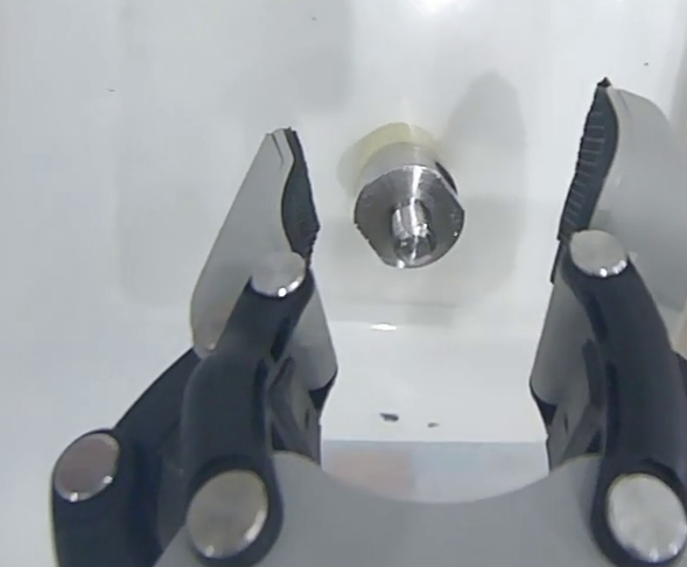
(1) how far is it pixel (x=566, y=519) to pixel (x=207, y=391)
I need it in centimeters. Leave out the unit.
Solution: 4.6
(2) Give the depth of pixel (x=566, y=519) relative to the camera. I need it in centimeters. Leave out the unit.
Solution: 6.2
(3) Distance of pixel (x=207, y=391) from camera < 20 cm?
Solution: Yep.
